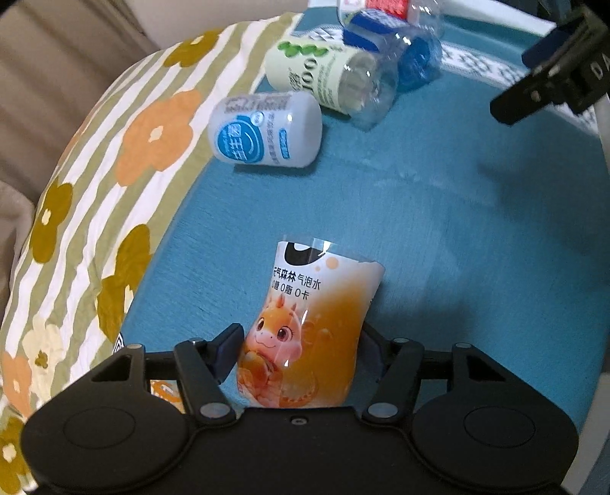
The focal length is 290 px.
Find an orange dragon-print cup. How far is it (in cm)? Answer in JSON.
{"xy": [297, 358], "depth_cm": 11.2}
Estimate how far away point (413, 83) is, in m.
0.21
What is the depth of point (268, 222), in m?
0.22
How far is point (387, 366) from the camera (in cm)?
9.6
